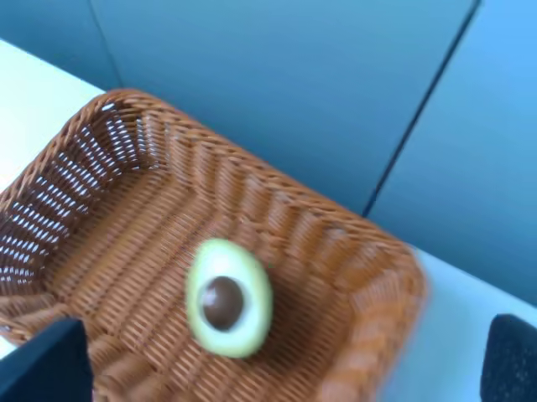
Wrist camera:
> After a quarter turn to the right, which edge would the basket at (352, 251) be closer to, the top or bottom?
Bottom.
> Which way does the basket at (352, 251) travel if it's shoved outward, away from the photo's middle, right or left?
Right.
